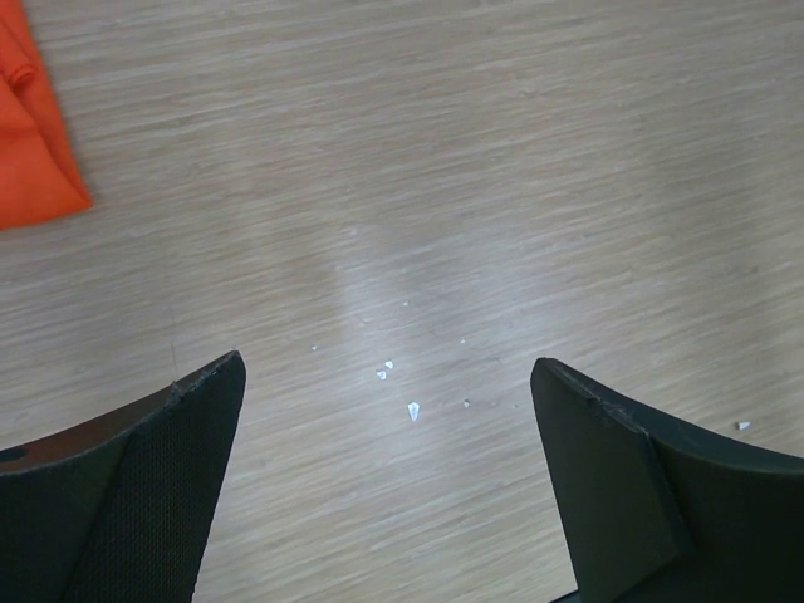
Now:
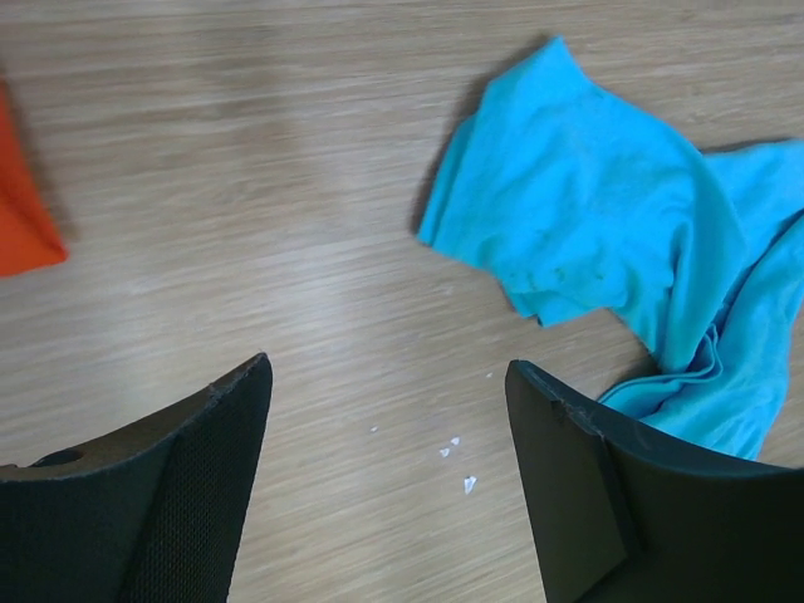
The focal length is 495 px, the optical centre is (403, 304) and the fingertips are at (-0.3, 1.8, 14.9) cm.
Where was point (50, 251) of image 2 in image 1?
[81, 198]
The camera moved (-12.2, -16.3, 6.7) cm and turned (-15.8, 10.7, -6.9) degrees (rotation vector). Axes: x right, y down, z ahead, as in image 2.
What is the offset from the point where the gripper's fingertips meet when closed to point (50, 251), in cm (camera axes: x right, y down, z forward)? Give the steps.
Match in image 1: (81, 198)
Lens distortion: small
Without the rotation = (81, 198) rotated by (15.8, -10.7, 6.9) degrees = (-99, -52)
Shift in y = -52 - 251 = -303 px
Pixels from centre = -52 - 304 = -356 px
Depth = (focal length * move down - pixels from centre * move ahead) / shift = (495 * (-16.3) - (-356) * 6.7) / (-303) = (-8068.5 - (-2385.2)) / (-303) = -5683.3 / (-303) = 18.8 cm
Right of the camera: about -13.6 cm
Down from the camera: about -2.0 cm
From the fingertips = (right, down, depth) - fingertips = (-13.6, -2.0, 18.8) - (-0.3, 1.8, 14.9) = (-13.3, -3.8, 3.9) cm
Is that point where the fingertips would close? no
